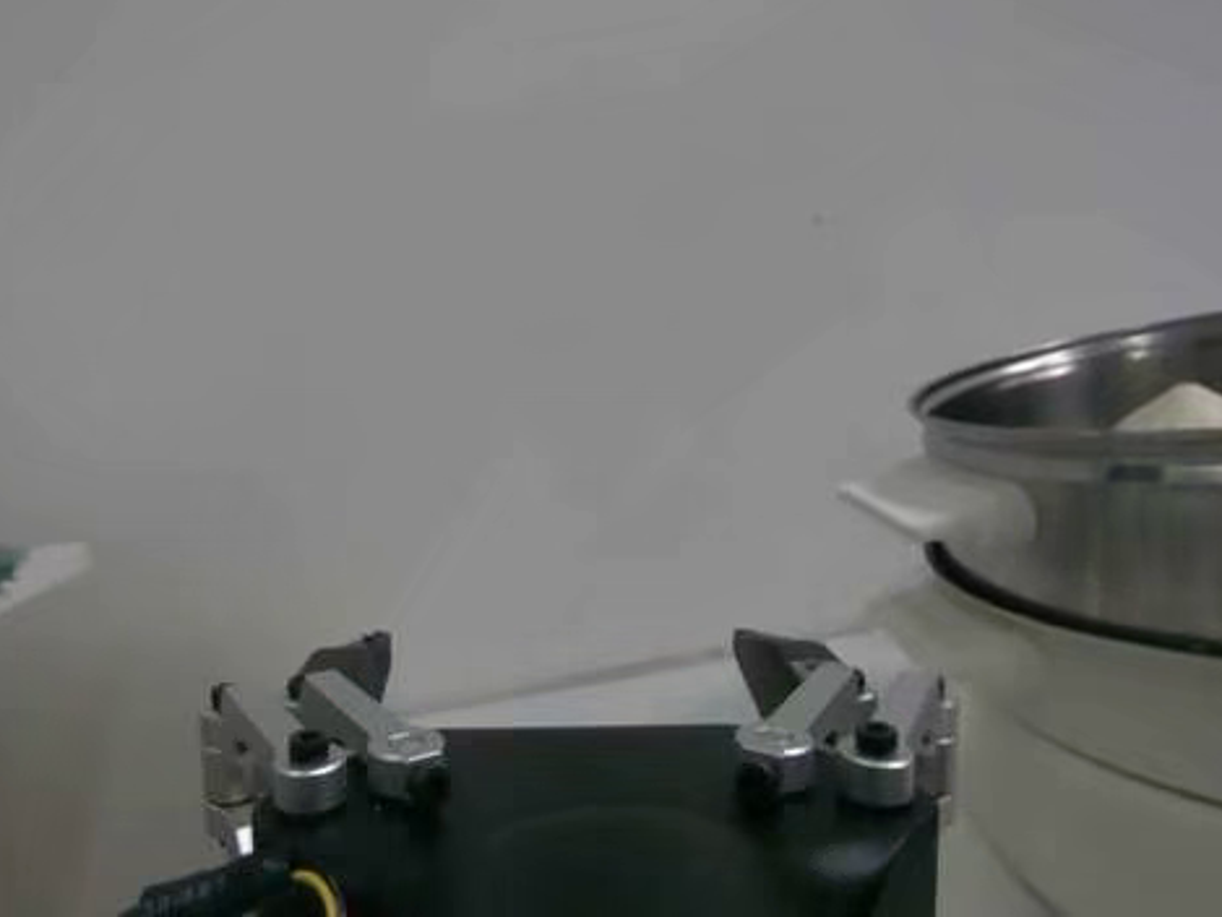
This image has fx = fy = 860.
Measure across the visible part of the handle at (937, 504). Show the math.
True size ≈ 7.6 cm
Edges: (862, 482), (1034, 533)
Size in the image = √((1034 − 862)² + (533 − 482)²) = 179 px
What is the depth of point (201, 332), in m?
0.697
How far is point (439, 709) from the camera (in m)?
0.732
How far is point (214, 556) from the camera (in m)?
0.728
